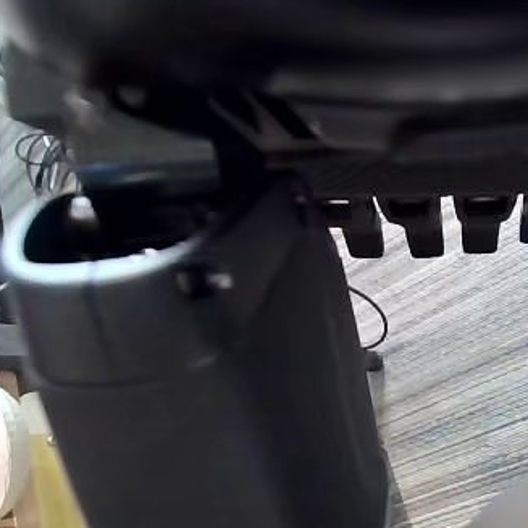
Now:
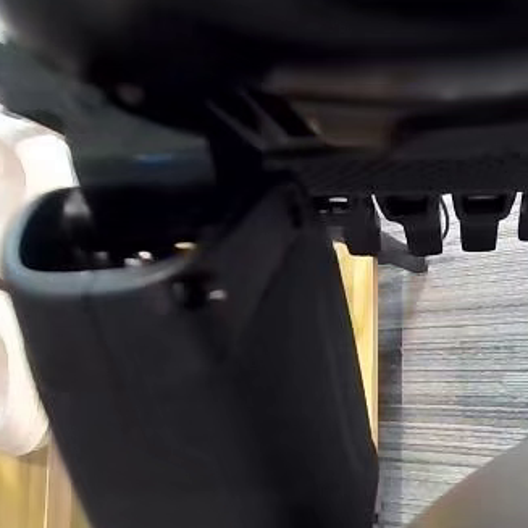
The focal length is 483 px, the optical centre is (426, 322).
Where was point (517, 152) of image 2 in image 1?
on the gripper
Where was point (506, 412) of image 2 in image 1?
[502, 473]
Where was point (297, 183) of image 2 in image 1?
on the gripper
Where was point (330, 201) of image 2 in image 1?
on the gripper
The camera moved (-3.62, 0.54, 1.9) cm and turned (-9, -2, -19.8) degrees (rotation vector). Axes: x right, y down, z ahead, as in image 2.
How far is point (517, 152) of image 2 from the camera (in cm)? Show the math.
Match in image 1: it moves with the camera, so can't triangulate
Estimated depth ≈ 5.9 cm
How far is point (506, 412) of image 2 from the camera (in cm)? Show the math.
Match in image 1: (502, 473)
Lens distortion: small
With the camera's turn undone = (502, 473) rotated by (9, 2, 19.8) degrees = (475, 414)
Shift in x = 475 - 506 = -31 px
Pixels from centre = 475 - 426 = 49 px
Depth = (focal length × move right - pixels from centre × move ahead) / shift = (483 × (-3.62) - 49 × 1.9) / (-31) = (-1748.46 - 93.1) / (-31) = -1841.56 / (-31) = 59.4 cm
